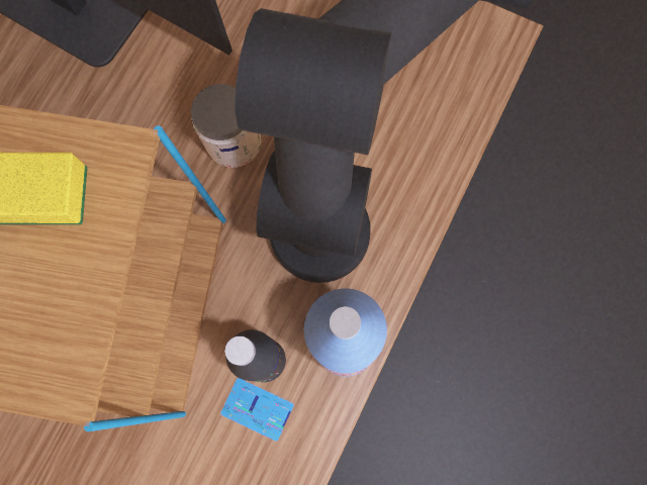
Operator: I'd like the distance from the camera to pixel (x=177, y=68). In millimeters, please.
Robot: Looks like 1077 mm.
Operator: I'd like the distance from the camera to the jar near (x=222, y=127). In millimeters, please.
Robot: Looks like 925 mm.
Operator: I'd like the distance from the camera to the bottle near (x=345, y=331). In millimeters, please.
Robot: Looks like 679 mm.
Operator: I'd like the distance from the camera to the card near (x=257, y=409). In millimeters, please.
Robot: Looks like 970 mm.
